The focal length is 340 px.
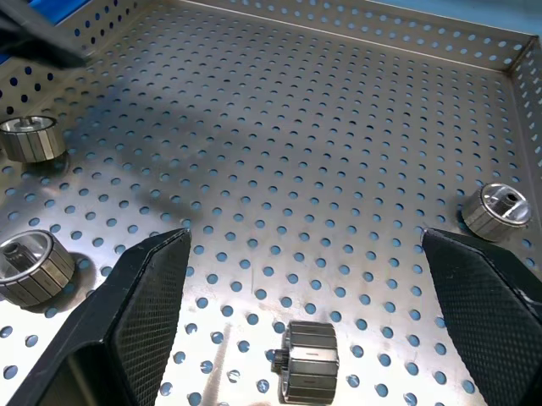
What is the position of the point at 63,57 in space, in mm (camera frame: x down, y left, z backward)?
(-59, 81, -131)

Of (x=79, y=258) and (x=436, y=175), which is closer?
(x=79, y=258)

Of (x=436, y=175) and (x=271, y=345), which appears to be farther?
(x=436, y=175)

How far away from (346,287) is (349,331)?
0.03m

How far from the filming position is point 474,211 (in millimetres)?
225

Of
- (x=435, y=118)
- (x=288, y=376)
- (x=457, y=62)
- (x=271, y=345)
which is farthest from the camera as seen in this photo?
(x=457, y=62)

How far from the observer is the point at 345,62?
0.34 metres

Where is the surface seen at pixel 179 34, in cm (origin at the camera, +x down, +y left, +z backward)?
(-18.0, 9.1, -34.9)

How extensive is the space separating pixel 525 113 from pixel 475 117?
4.4cm

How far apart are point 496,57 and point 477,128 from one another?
116 mm

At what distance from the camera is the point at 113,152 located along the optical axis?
0.25 m

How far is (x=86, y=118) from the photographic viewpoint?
0.27 m

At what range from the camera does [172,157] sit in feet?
0.82

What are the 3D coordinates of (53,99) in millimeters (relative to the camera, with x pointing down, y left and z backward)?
(-87, 177, -274)

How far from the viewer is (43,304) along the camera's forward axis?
0.587 feet

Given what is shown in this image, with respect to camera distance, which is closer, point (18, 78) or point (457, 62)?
point (18, 78)

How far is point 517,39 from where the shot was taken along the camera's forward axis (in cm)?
33.4

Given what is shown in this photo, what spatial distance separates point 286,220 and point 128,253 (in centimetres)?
15.6

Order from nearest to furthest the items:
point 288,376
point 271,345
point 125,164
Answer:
1. point 288,376
2. point 271,345
3. point 125,164

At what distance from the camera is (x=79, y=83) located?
0.29 metres

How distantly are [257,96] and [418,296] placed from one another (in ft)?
0.68

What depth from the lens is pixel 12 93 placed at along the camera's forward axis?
0.800 feet
